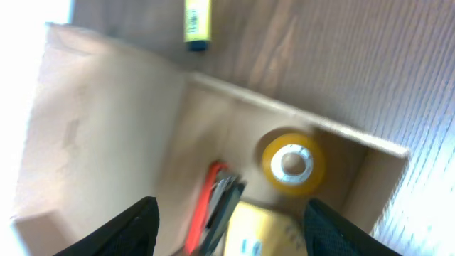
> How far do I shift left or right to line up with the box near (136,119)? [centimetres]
7.1 centimetres to the left
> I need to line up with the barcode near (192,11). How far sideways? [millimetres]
41 millimetres to the left
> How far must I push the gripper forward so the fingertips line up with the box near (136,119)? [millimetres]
93 millimetres
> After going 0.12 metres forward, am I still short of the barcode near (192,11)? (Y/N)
Y
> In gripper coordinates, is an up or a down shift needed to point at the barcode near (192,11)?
up
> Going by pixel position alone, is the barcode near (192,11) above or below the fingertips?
above
